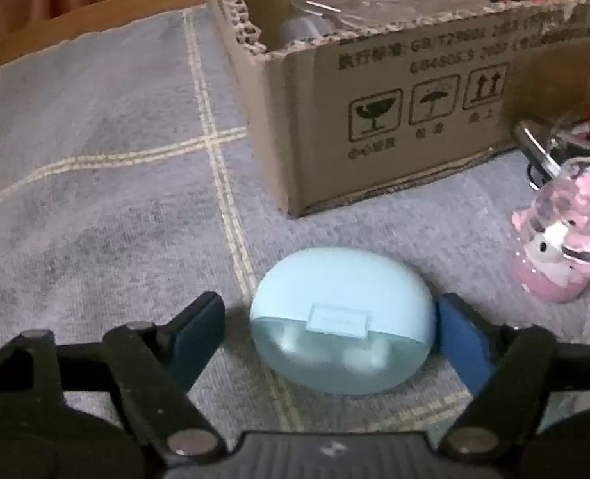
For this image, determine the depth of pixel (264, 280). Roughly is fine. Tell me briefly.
Around 0.15 meters.

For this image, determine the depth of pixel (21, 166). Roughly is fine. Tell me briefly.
Around 0.22 meters.

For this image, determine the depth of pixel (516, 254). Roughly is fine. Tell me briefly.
Around 0.16 meters.

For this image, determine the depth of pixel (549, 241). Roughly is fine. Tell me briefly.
Around 0.14 meters.

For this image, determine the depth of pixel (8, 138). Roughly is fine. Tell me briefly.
Around 0.23 meters.

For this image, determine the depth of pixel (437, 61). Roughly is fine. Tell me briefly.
Around 0.15 meters.

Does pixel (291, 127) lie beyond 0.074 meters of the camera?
Yes.

